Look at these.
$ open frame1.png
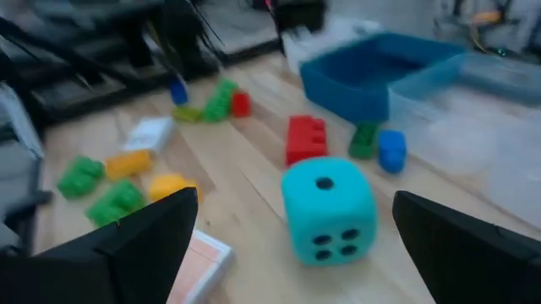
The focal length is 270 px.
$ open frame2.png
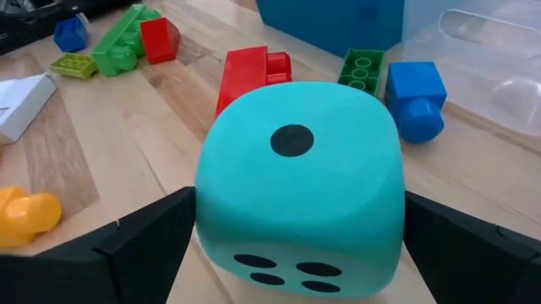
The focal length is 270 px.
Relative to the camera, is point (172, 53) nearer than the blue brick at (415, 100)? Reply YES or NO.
NO.
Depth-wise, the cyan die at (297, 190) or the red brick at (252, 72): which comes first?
The cyan die.
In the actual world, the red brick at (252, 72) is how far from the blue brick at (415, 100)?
13cm.
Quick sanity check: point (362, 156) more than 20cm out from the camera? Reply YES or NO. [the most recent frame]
NO.
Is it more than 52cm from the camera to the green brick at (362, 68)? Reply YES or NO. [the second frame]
NO.
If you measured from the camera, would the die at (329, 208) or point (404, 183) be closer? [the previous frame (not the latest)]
The die at (329, 208).
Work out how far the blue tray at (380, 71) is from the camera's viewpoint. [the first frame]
62cm.
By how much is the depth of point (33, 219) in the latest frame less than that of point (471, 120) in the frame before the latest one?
26cm.
